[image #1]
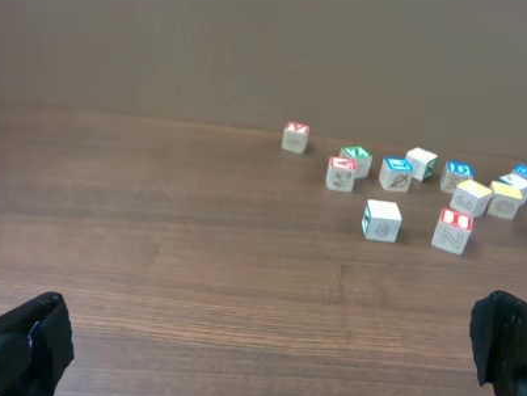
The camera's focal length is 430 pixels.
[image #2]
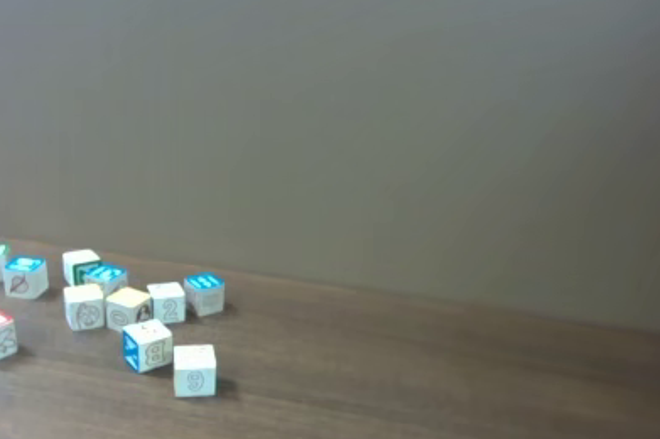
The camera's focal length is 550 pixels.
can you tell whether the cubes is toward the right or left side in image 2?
Left
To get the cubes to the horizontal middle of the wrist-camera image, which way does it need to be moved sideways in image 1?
Left
